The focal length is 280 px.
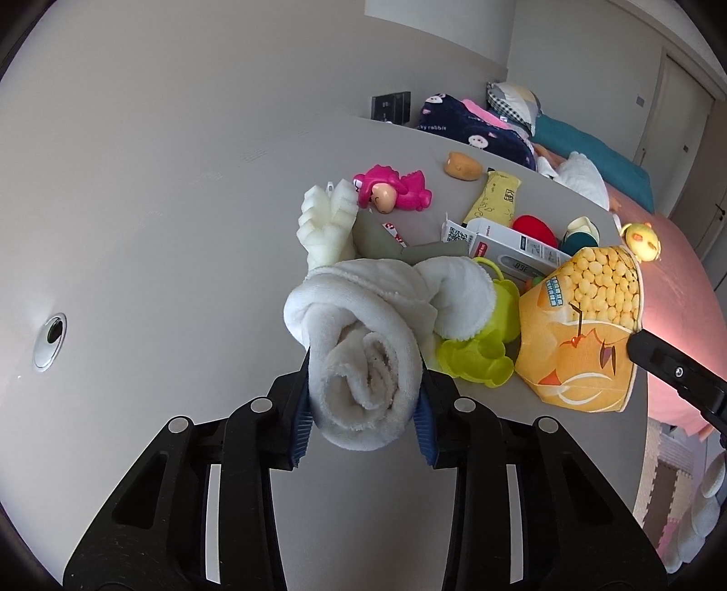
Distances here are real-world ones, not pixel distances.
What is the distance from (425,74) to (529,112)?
1.24m

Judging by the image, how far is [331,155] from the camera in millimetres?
332

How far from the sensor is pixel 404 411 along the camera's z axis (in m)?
0.09

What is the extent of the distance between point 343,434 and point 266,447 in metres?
0.03

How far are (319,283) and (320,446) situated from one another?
80 mm

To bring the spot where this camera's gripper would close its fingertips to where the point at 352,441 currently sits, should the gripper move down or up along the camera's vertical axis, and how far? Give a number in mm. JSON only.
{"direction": "down", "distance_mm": 18}

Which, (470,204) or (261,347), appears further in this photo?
(470,204)

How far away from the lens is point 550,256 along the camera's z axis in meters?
0.18

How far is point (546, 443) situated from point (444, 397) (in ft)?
0.12

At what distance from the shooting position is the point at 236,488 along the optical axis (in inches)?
1.83

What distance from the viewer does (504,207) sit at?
0.24 meters

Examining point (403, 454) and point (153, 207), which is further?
point (153, 207)

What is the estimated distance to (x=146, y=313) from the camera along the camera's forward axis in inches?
6.37

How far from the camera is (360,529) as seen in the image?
0.307 ft

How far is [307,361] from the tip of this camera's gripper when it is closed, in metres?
0.04

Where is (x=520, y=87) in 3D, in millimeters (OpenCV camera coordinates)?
(1085, -1414, 1356)

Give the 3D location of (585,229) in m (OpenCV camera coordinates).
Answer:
(0.183, -0.050, 0.177)

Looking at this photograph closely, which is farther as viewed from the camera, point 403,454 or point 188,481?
point 403,454

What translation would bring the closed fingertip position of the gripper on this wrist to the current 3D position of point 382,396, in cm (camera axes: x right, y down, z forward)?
(0.6, 0.0, -4.4)

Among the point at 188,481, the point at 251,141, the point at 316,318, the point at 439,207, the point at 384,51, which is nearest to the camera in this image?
the point at 188,481

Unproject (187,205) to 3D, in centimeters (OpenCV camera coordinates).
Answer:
(-19.5, -9.2, 25.3)

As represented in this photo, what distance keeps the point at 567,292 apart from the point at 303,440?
13.8 centimetres

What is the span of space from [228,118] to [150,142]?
103 millimetres

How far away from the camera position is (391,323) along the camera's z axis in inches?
3.63

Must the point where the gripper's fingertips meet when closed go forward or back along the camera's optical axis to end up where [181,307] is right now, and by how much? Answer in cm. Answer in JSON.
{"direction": "forward", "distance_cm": 3.8}

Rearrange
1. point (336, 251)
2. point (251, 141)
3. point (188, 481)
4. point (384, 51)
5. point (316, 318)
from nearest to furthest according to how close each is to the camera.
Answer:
point (188, 481) < point (316, 318) < point (336, 251) < point (251, 141) < point (384, 51)

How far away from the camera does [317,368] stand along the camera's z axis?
91 millimetres
